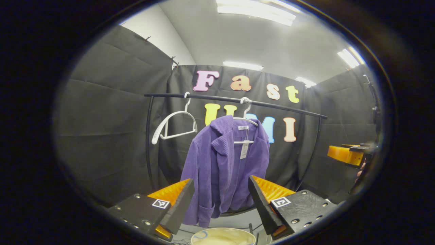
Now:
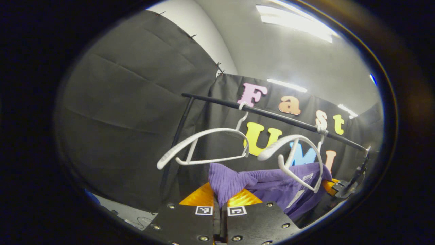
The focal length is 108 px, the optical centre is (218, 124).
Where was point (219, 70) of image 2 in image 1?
[174, 63]
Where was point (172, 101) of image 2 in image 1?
[137, 101]
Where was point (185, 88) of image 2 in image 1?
[145, 86]
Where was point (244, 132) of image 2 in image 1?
[202, 114]
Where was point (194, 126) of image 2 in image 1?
[160, 117]
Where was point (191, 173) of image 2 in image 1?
[169, 160]
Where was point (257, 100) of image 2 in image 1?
[210, 83]
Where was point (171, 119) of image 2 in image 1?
[139, 116]
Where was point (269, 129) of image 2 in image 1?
[224, 106]
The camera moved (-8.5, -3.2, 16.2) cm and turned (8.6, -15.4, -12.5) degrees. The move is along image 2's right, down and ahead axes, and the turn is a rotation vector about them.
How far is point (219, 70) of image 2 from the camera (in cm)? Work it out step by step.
Match in image 1: (174, 63)
Lens distortion: too large to triangulate
Estimated depth ≈ 144.3 cm
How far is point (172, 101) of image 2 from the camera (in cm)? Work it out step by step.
Match in image 1: (137, 101)
Lens distortion: too large to triangulate
Estimated depth ≈ 83.3 cm
